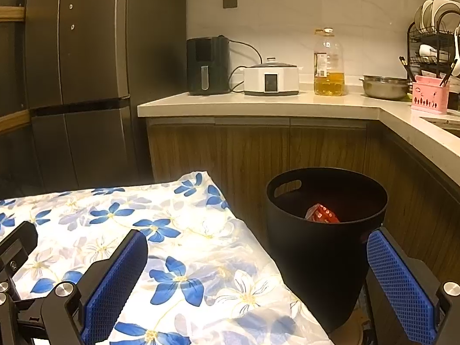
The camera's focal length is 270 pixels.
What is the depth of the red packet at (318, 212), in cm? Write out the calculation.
Real size: about 6.8 cm
Endpoints: (306, 211), (336, 215)
Size in the image = sqrt((336 - 306)^2 + (215 - 211)^2) = 30 px
Distance = focal length * real size / size in the image = 270 * 6.8 / 30 = 61.2 cm
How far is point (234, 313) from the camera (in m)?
0.301
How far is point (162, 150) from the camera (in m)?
1.136
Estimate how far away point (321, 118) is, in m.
0.985
